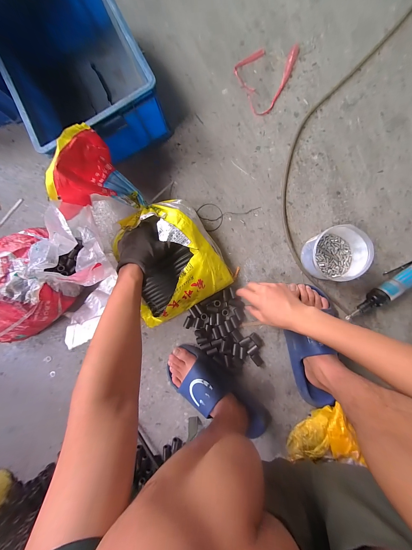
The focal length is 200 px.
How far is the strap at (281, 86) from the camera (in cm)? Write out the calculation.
Endpoints: (262, 49), (262, 116)
True size ≈ 17.4 cm
Size in pixels = 116 - 49 = 67 px
Distance = focal length × true size / size in pixels = 200 × 17.4 / 67 = 51.9 cm
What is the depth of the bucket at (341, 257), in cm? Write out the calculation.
Endpoints: (300, 254), (374, 254)
True size ≈ 16.9 cm
Size in pixels = 374 - 300 = 74 px
Distance = focal length × true size / size in pixels = 200 × 16.9 / 74 = 45.7 cm
